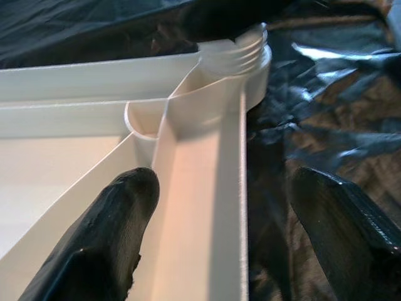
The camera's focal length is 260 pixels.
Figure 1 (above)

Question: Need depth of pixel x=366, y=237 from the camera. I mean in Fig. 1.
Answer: approx. 0.061 metres

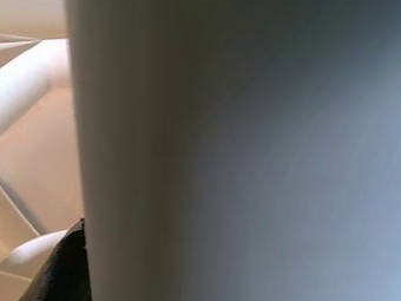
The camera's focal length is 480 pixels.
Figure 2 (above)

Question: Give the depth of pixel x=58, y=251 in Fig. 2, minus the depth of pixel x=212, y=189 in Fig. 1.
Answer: -0.118 metres

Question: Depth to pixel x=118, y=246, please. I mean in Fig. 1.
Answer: approx. 0.066 metres

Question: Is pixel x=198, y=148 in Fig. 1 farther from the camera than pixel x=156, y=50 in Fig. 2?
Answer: yep

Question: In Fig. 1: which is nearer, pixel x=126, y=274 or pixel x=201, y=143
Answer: pixel x=126, y=274

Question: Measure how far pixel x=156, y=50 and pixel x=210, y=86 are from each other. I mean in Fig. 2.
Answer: approx. 0.007 metres

